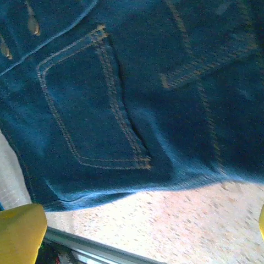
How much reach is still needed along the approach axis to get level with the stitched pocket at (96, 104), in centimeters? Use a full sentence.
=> The axial distance from the jaws to the stitched pocket at (96, 104) is 13.1 cm.
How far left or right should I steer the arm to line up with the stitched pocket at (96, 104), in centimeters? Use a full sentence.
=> The left/right displacement of the stitched pocket at (96, 104) relative to the tool tip is 5.3 cm to the left.
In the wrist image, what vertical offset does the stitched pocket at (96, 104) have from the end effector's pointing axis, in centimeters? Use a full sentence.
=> On the wrist cam picture, the stitched pocket at (96, 104) is away from where the fingers aim, vertically, by 0.5 cm up.
